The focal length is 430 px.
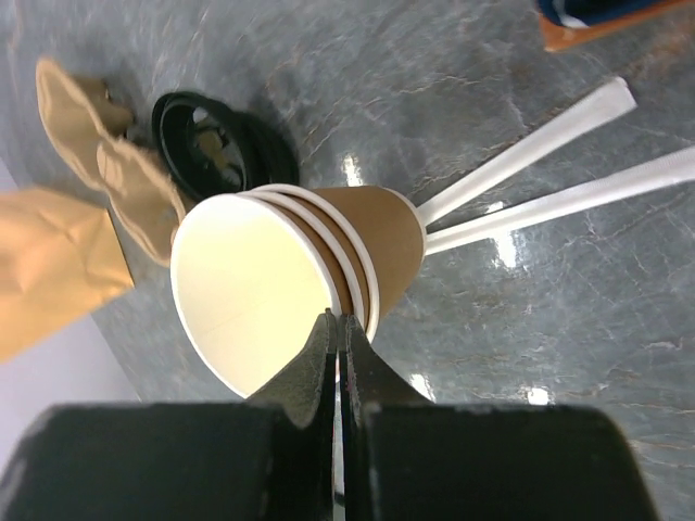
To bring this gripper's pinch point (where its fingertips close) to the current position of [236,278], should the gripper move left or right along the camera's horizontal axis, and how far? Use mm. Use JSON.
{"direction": "left", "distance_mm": 49}

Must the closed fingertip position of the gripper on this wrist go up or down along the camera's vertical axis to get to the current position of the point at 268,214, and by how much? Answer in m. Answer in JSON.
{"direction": "up", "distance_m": 0.037}

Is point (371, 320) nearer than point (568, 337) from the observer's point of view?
Yes

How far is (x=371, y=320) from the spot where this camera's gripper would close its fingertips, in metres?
0.023

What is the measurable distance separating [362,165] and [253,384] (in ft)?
0.505

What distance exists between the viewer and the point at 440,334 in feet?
0.972

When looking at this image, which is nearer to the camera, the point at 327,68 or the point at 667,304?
the point at 667,304

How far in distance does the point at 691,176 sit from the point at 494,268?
0.102 m

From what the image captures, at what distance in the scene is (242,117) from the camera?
0.915 feet

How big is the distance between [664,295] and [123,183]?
413mm

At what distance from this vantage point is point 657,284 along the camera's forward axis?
0.203m

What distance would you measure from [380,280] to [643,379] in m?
0.166

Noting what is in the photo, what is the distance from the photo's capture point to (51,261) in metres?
0.472

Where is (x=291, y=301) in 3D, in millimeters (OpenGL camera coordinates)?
(-27, -20, -211)

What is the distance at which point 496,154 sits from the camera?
8.67 inches

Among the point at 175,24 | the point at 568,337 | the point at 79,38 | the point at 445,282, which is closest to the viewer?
the point at 568,337

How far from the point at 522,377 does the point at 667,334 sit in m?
0.086

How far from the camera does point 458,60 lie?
21.1cm

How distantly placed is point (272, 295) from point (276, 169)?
0.105 meters

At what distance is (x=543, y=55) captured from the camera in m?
0.189

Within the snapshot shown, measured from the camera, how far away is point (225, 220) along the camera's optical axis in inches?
6.87

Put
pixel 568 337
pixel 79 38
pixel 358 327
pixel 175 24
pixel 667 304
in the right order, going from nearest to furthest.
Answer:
1. pixel 358 327
2. pixel 667 304
3. pixel 568 337
4. pixel 175 24
5. pixel 79 38

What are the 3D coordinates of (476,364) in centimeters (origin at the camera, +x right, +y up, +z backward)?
(8.9, -7.0, -28.9)

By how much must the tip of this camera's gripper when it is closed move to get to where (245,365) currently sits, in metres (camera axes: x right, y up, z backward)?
(-0.042, -0.026, -0.040)

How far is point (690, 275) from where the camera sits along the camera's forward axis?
19.3 cm

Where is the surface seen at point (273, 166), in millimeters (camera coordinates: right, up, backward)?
(-47, 62, -276)

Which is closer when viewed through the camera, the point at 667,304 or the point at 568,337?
the point at 667,304
